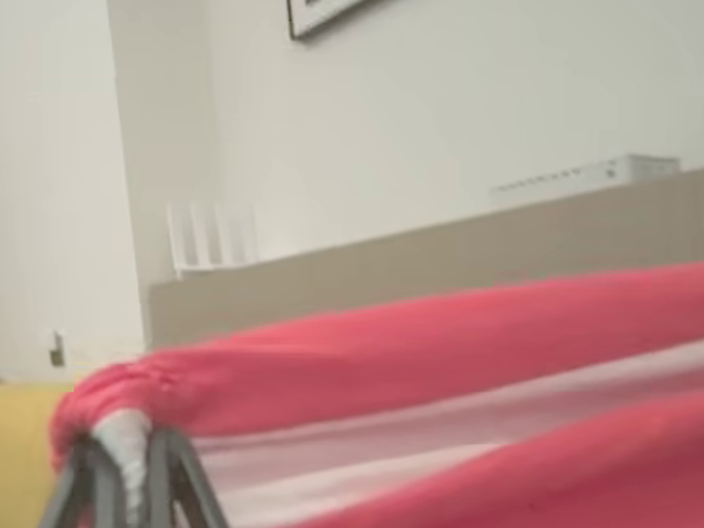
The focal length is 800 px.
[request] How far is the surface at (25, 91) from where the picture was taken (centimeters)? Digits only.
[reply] 220.6
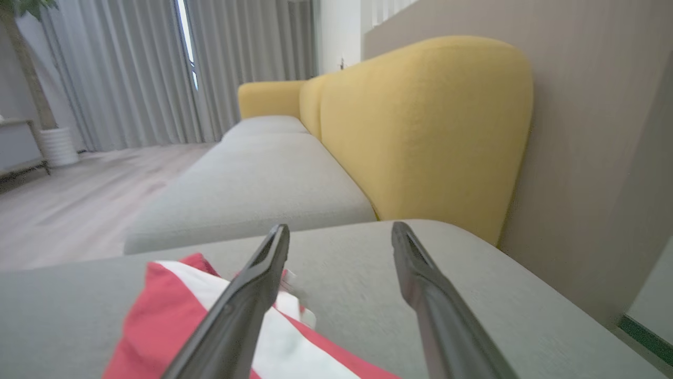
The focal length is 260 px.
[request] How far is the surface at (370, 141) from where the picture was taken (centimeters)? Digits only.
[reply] 67.4
